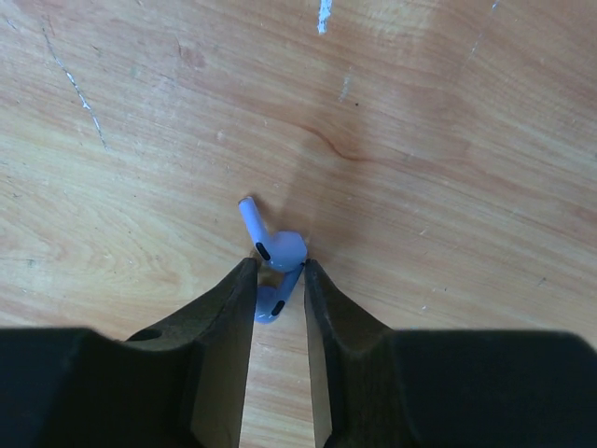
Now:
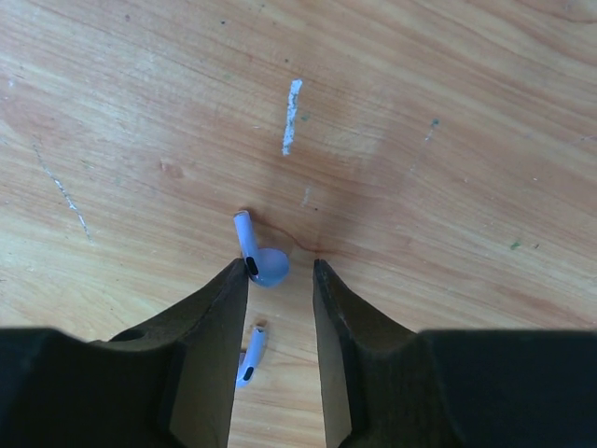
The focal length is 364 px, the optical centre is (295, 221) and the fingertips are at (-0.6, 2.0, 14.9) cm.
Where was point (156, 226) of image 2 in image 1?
[176, 129]
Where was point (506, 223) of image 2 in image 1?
[591, 121]
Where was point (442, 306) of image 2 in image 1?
[505, 234]
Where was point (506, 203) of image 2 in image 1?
[593, 94]
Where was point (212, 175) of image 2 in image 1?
[237, 63]
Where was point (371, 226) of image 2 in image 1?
[421, 126]
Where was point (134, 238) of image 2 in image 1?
[152, 144]
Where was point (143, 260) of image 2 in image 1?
[161, 172]
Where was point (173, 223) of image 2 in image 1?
[194, 124]
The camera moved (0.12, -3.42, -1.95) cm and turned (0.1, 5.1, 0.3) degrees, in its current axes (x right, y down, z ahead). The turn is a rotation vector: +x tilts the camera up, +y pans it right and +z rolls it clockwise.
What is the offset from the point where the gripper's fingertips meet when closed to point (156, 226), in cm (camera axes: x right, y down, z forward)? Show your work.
Match in image 1: (176, 129)
Lens distortion: small
With the camera's turn undone = (176, 129) rotated by (-0.1, -5.1, -0.3) degrees = (139, 127)
Parallax in y = 127 - 226 = -99 px
Pixels from centre = 127 - 221 = -94 px
Depth = (focal length * move down - pixels from centre * move ahead) / parallax = (364 * (-3.42) - (-94) * (-1.95)) / (-99) = (-1244.88 - 183.3) / (-99) = -1428.18 / (-99) = 14.4 cm
Right of the camera = (x - centre x) * depth / focal length = (156 - 295) * 14.4 / 364 = -5.5 cm
Down from the camera = (y - centre y) * depth / focal length = (226 - 221) * 14.4 / 364 = 0.2 cm
Offset = (right, down, depth) - fingertips = (-5.5, 0.2, 14.4) - (-0.6, 2.0, 14.9) = (-4.9, -1.8, -0.5) cm
Between the fingers? maybe
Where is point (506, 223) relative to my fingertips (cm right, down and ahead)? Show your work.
Match in image 1: (591, 121)
Lens distortion: small
With the camera's turn undone = (591, 121) rotated by (-0.1, -5.1, -0.3) degrees = (540, 127)
Parallax in y = 127 - 223 = -96 px
Pixels from centre = 127 - 221 = -94 px
Depth = (focal length * move down - pixels from centre * move ahead) / parallax = (364 * (-3.42) - (-94) * (-1.95)) / (-96) = (-1244.88 - 183.3) / (-96) = -1428.18 / (-96) = 14.9 cm
Right of the camera = (x - centre x) * depth / focal length = (506 - 295) * 14.9 / 364 = 8.6 cm
Down from the camera = (y - centre y) * depth / focal length = (223 - 221) * 14.9 / 364 = 0.1 cm
Offset = (right, down, depth) - fingertips = (8.6, 0.1, 14.9) - (-0.6, 2.0, 14.9) = (9.2, -1.9, 0.0) cm
Between the fingers? no
